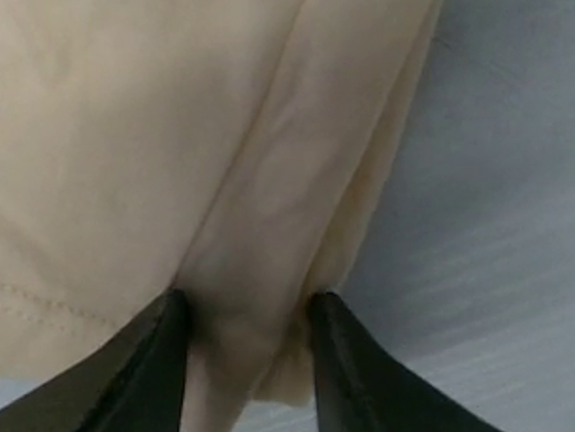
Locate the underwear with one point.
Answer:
(17, 42)

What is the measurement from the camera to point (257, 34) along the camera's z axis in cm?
12.7

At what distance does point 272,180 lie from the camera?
0.14 m

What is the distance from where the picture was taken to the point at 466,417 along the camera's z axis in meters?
0.09

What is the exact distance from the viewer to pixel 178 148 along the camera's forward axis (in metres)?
0.14

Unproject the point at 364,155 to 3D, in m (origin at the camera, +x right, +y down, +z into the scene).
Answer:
(0.014, -0.011, 0.136)

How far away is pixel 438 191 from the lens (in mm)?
143

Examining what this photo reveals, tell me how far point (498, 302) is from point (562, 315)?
1.5 centimetres

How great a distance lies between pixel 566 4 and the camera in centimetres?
12.9

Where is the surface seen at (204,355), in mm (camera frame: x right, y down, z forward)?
(-17, 28, 150)

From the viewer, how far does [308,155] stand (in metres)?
0.13

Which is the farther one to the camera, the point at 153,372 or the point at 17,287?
the point at 17,287

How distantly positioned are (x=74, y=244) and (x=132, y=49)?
0.135ft

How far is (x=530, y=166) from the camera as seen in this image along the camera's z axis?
0.464ft

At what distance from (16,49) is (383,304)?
0.09 metres

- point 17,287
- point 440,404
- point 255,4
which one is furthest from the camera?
point 17,287

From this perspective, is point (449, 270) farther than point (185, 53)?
Yes

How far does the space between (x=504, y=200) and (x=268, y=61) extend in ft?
0.18
